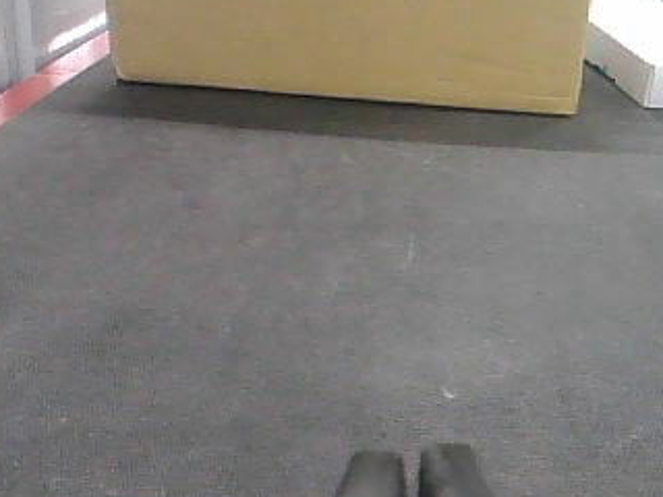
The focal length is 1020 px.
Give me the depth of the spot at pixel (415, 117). About 37.8 inches
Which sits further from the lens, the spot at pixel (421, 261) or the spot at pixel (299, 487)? The spot at pixel (421, 261)
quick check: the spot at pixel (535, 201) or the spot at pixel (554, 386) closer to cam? The spot at pixel (554, 386)
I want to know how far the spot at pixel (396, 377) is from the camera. About 19.5 inches
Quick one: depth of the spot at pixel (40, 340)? About 20.8 inches
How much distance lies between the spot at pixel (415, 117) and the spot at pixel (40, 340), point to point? About 20.3 inches
